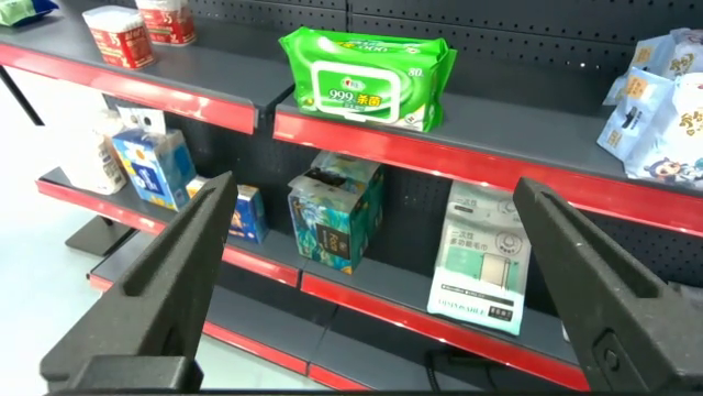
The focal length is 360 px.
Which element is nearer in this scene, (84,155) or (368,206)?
(368,206)

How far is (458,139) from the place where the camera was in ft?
1.479

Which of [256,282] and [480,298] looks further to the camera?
[256,282]

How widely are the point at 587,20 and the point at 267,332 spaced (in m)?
1.048

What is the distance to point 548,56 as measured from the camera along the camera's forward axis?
1.989 feet

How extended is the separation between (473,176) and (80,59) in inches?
28.31

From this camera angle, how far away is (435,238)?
830mm

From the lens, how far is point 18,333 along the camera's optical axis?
4.801 feet

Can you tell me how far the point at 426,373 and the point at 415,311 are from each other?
0.372 meters

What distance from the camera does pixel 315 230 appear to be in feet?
2.428

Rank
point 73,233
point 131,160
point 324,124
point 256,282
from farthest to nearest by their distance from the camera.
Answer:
1. point 73,233
2. point 256,282
3. point 131,160
4. point 324,124

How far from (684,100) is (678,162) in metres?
0.061

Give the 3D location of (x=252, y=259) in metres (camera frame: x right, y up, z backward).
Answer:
(-0.226, -0.131, -0.845)

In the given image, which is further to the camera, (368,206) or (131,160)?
(131,160)

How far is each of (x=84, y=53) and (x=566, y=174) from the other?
32.94 inches

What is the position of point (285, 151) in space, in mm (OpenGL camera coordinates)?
(-157, 129, -893)

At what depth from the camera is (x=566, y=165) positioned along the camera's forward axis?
0.410 meters

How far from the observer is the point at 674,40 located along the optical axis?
436 mm

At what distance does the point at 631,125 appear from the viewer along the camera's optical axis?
39.8 cm

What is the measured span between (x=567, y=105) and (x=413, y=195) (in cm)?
38.9

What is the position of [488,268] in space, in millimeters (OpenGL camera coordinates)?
(272, -127, -693)

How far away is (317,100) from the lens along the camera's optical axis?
1.586ft

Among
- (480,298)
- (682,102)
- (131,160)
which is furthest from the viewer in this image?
(131,160)
